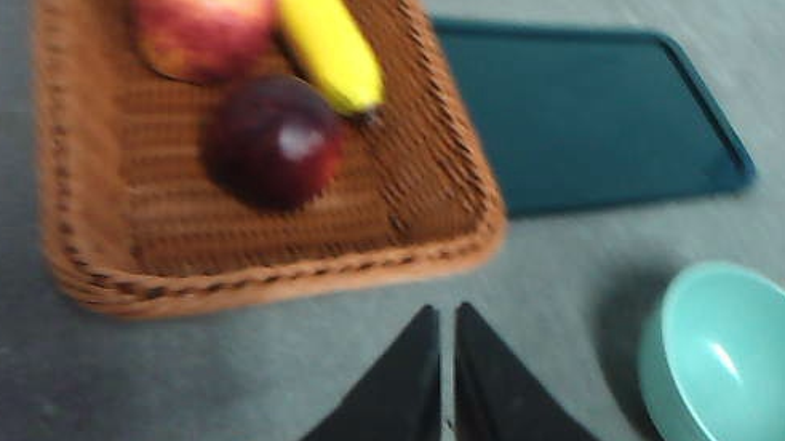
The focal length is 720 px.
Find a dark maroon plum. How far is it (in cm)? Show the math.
Pixel: (274, 143)
Endpoints: (223, 101), (327, 184)
Apparent span = √((327 - 223)² + (184 - 101)²) = 133 px
Physical span ≈ 6.0 cm
Depth = focal length · physical span / apparent span = 720 · 6.0 / 133 = 32.5 cm
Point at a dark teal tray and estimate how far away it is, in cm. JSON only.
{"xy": [589, 117], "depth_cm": 52.0}
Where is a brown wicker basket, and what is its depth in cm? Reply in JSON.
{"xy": [103, 200], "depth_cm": 30.6}
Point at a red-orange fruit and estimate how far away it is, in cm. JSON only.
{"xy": [200, 7], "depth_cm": 34.4}
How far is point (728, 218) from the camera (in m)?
0.521
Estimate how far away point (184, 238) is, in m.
0.339
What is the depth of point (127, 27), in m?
0.392
